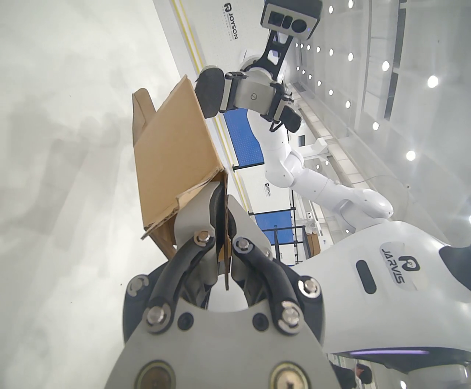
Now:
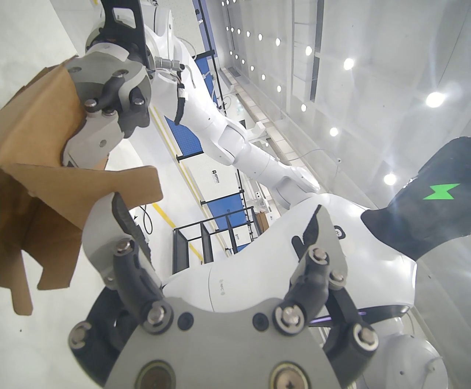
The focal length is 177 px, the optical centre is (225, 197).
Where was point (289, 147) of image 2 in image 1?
[354, 168]
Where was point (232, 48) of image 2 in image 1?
[299, 64]
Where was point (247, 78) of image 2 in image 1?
[313, 93]
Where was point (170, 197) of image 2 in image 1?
hidden
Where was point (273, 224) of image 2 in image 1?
[332, 247]
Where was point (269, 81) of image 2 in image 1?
[337, 96]
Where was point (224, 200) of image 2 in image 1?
[272, 214]
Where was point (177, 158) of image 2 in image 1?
[233, 168]
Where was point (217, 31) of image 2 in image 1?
hidden
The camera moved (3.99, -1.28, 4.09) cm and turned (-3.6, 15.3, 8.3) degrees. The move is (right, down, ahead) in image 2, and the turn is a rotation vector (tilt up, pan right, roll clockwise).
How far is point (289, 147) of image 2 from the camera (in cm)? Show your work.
In image 1: (354, 168)
Lens distortion: too large to triangulate
Estimated depth ≈ 561.1 cm
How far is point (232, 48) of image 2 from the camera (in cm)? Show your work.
In image 1: (299, 64)
Lens distortion: too large to triangulate
Estimated depth ≈ 580.9 cm
